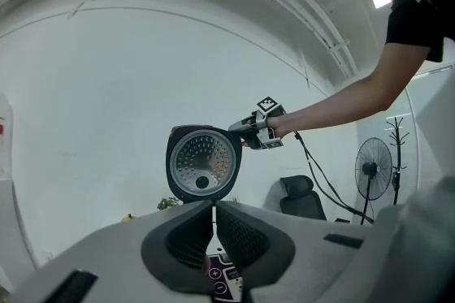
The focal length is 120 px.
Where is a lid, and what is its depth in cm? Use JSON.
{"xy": [202, 163], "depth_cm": 42.7}
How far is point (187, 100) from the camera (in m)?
0.665
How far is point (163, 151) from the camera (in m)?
0.589
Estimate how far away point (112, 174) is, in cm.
48.0
